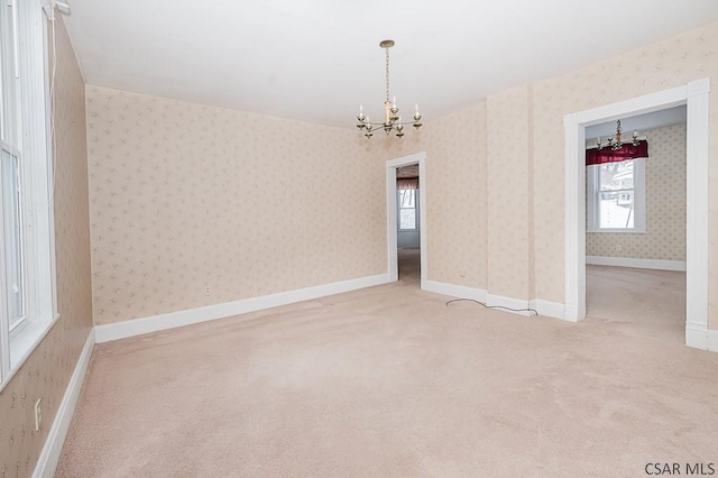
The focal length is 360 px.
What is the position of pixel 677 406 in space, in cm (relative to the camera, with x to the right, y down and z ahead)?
(193, 102, 219)

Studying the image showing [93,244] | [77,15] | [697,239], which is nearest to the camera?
[77,15]

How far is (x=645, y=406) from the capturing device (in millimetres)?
2193

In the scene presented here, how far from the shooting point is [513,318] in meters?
4.16

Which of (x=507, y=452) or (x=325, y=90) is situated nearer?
(x=507, y=452)

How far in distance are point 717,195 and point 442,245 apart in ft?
10.4

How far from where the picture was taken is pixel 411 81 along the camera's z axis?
3904mm

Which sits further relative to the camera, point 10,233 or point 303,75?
point 303,75

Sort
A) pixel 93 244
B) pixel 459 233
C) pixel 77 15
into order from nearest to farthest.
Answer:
pixel 77 15, pixel 93 244, pixel 459 233

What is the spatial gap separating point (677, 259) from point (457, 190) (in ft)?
16.9

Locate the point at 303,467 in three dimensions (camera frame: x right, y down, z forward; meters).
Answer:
(-0.27, 1.11, 1.74)

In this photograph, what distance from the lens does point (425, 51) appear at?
3.21m

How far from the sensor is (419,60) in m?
3.39

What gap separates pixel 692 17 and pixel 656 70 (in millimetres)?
492

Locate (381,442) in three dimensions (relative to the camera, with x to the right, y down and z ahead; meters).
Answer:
(0.12, 1.08, 1.92)

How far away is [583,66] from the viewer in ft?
12.2

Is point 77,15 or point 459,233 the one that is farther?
point 459,233

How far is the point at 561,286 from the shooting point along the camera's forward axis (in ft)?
13.4

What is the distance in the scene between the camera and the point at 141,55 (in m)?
3.15

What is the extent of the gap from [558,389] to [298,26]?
3.23 meters

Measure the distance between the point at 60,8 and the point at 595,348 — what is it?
4.88 meters

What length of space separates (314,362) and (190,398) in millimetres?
954

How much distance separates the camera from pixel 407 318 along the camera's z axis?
4.27 metres
